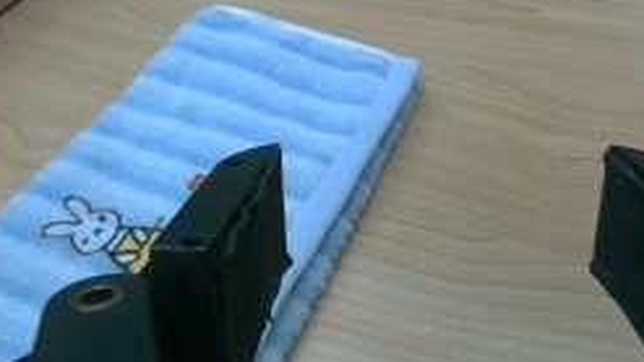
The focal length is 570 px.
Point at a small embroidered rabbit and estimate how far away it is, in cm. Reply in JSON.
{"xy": [95, 233], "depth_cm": 20.9}
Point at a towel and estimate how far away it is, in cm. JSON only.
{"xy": [254, 82], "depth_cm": 25.8}
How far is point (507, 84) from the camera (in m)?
0.274
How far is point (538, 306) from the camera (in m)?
0.198
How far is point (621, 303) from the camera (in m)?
0.091
